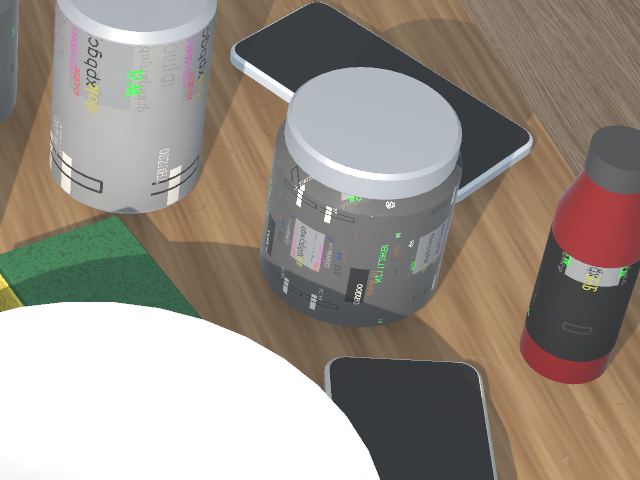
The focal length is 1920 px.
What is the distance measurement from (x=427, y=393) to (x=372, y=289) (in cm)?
5.4

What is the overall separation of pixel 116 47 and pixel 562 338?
0.785ft

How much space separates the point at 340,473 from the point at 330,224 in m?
0.170

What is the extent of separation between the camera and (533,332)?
34.52 inches

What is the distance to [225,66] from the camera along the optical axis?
1.025 m

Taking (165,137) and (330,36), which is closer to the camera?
(165,137)

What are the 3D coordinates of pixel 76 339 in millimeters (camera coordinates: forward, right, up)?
(729, -93, -38)

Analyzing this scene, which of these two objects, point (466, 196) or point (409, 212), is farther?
point (466, 196)

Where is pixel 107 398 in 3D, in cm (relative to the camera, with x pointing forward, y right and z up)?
(75.2, -8.3, -6.2)

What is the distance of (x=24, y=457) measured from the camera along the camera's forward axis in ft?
2.510

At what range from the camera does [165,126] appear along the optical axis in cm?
89.4

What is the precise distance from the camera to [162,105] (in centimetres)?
88.4

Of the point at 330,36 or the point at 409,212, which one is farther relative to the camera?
the point at 330,36

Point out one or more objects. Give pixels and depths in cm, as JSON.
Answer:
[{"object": "jar", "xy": [361, 197], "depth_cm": 83.6}]

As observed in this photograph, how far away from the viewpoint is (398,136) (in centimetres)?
84.8

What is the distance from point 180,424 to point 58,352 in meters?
0.059

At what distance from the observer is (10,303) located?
0.855 meters

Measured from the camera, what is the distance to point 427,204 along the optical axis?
84.6 centimetres
